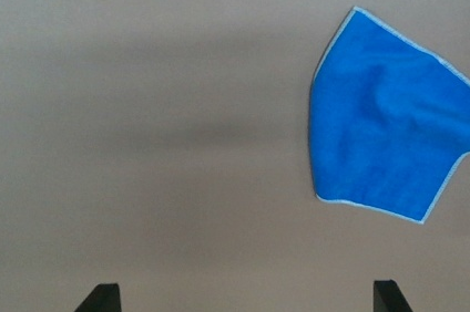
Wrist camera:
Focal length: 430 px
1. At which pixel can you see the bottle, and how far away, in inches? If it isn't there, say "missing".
missing
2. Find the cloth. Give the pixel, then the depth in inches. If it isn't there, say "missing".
column 391, row 125, 20.7 in
